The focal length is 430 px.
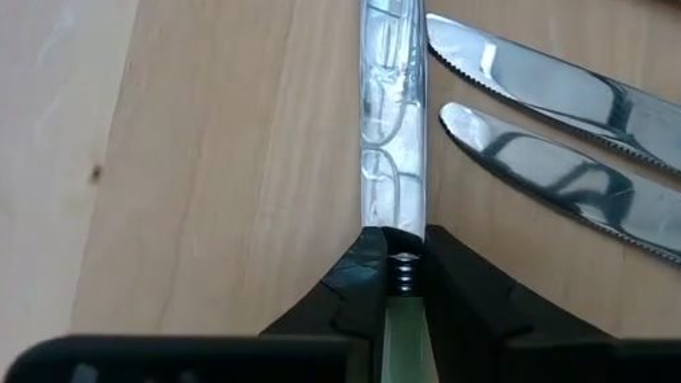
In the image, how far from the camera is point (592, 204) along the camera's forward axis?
91 mm

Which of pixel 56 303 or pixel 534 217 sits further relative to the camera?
pixel 56 303

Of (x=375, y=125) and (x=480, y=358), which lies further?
(x=375, y=125)

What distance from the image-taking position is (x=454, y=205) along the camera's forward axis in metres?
0.094

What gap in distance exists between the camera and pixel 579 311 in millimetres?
92

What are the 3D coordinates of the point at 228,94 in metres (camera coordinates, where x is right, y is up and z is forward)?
(-0.027, 0.024, 0.106)

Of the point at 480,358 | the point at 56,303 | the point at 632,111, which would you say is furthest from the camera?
the point at 56,303

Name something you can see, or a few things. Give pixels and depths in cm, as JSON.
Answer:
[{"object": "green-handled knife", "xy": [392, 93], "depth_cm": 9.6}]

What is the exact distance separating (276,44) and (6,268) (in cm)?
9.0

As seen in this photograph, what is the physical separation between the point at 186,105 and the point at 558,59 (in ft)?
0.288

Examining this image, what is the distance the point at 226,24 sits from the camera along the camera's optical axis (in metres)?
0.107

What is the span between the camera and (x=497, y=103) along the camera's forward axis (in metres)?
0.093

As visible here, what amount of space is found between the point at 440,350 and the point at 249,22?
0.088 meters

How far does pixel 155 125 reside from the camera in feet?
0.359

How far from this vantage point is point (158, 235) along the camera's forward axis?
0.355 feet

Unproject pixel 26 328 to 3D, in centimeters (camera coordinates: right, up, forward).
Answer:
(-7.9, -3.5, 11.3)

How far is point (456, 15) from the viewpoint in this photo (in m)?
0.095

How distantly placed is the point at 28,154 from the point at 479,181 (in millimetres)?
113
